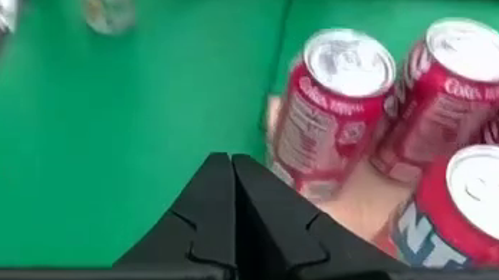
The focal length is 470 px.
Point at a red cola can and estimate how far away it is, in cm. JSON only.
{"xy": [455, 86], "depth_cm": 27.9}
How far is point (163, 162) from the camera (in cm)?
42.7
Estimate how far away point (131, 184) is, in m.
0.41
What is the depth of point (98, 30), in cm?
52.5
